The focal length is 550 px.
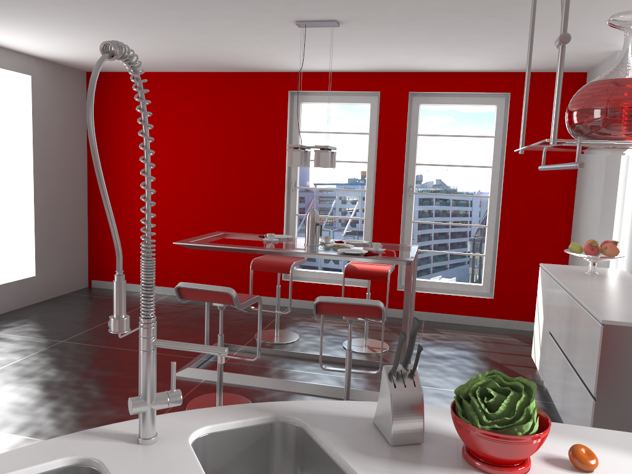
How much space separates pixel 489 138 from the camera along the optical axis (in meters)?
5.67

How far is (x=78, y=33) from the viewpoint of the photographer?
453cm

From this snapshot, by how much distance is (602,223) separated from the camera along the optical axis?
4.52 m

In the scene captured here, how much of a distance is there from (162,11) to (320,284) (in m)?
3.33

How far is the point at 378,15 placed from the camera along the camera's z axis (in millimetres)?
3671

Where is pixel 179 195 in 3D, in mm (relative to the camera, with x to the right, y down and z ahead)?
(-1596, -486, 6391)

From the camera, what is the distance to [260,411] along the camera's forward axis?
5.01 feet

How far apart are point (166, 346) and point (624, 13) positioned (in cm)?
121

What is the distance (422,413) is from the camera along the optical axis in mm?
1382

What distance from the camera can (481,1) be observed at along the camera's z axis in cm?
328

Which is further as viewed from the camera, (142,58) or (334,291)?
(334,291)

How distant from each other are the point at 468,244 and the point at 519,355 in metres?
1.38

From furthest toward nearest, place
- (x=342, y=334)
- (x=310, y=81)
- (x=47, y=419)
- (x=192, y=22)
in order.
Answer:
(x=310, y=81) → (x=342, y=334) → (x=192, y=22) → (x=47, y=419)

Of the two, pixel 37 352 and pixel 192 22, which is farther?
pixel 37 352

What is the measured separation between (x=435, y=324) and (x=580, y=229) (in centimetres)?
169

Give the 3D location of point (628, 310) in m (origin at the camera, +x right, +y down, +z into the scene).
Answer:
(1.68, 0.39, 2.94)

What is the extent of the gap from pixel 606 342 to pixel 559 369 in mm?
884

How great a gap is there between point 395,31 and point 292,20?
0.77m

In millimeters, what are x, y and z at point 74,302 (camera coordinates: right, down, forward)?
(-2668, 719, 6043)

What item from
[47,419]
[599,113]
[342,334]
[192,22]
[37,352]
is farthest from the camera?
[342,334]

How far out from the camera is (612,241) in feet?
13.2

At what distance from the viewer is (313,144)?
609cm

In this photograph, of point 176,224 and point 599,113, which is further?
point 176,224
